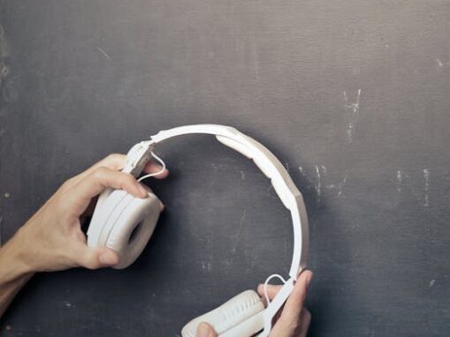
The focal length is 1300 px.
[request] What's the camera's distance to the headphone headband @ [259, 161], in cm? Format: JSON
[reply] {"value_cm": 116.4}
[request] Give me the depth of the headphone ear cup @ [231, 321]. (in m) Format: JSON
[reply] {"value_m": 1.158}
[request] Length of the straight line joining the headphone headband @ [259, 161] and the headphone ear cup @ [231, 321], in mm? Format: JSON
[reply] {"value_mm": 145}
